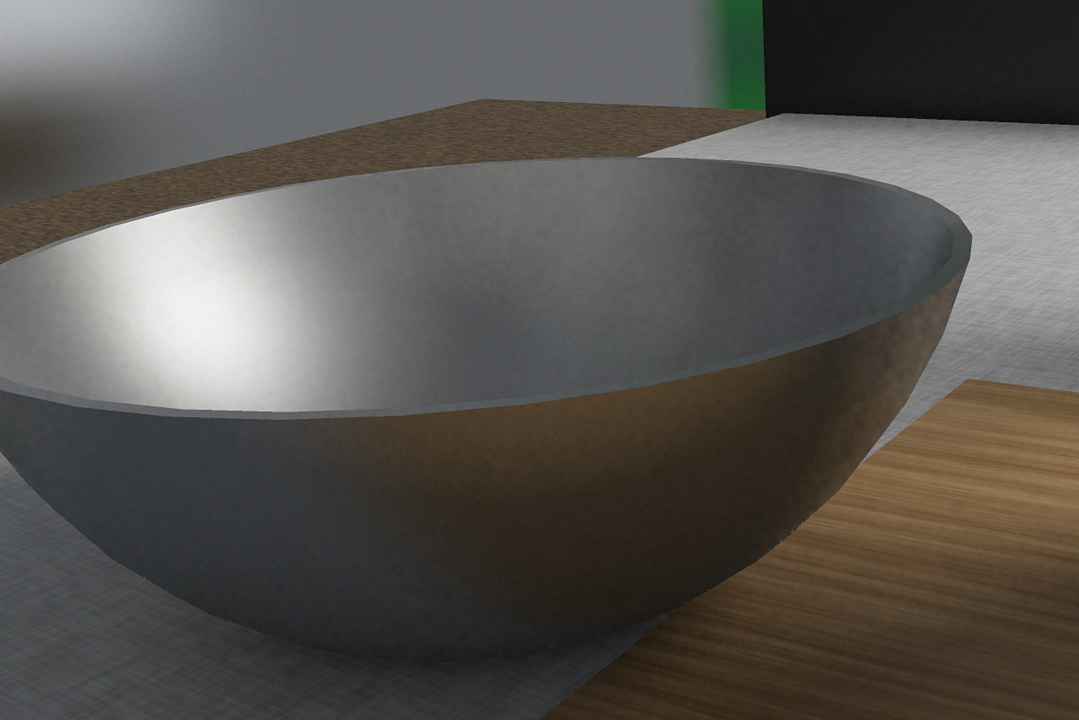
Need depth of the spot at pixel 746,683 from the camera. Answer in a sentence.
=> As far as I can tell, the spot at pixel 746,683 is 24.9 cm from the camera.
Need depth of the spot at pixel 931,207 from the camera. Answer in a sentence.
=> As far as I can tell, the spot at pixel 931,207 is 28.8 cm from the camera.
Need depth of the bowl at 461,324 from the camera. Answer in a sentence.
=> As far as I can tell, the bowl at 461,324 is 36.4 cm from the camera.
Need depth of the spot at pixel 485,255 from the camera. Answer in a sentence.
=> As far as I can tell, the spot at pixel 485,255 is 36.8 cm from the camera.
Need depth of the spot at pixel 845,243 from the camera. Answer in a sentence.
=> As far as I can tell, the spot at pixel 845,243 is 31.8 cm from the camera.
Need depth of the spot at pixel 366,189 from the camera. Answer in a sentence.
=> As far as I can tell, the spot at pixel 366,189 is 36.6 cm from the camera.
